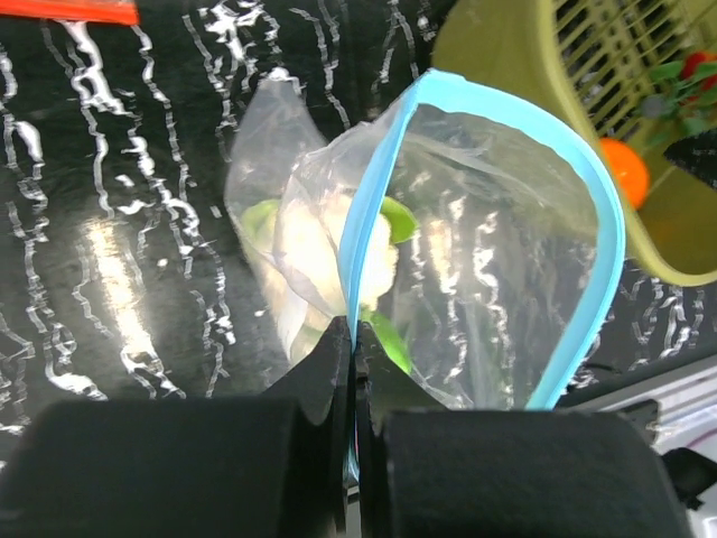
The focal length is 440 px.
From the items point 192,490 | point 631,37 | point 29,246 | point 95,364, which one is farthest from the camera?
point 631,37

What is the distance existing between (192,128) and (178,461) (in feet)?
1.14

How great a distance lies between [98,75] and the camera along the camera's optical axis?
1.008ft

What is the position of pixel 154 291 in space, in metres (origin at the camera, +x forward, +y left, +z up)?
(0.355, 0.168, -0.015)

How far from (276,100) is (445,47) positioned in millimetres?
142

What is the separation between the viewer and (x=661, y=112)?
42.8 cm

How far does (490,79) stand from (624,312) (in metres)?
0.38

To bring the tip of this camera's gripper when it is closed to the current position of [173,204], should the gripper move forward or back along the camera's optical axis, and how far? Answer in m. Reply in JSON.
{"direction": "forward", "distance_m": 0.194}

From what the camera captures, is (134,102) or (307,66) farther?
(307,66)

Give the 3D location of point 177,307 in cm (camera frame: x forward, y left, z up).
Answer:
(36.3, 15.2, -2.9)

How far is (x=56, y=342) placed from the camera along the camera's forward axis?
340mm

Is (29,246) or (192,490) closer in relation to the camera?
(192,490)

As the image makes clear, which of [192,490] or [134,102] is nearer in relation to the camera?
[192,490]

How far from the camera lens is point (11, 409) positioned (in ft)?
1.12

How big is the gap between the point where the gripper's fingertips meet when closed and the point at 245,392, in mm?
287

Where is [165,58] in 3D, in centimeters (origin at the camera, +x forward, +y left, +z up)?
(31.8, 14.3, 15.7)

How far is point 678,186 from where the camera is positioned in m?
0.40

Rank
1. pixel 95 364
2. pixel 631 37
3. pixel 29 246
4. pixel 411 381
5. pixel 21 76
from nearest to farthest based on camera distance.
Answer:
1. pixel 411 381
2. pixel 21 76
3. pixel 29 246
4. pixel 95 364
5. pixel 631 37

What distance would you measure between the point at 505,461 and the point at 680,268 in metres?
0.42

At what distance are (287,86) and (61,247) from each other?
0.698 feet

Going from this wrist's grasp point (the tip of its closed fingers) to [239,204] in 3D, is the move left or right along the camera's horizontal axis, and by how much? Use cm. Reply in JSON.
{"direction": "left", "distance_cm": 9.6}

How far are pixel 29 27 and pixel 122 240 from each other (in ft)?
0.50

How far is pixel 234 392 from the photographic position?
398mm

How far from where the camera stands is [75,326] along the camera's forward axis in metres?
0.34

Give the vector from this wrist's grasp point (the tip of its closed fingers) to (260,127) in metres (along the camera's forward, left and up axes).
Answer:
(0.201, 0.078, 0.137)

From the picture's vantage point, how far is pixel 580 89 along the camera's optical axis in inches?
16.22

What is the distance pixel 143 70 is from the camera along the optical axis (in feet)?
1.03
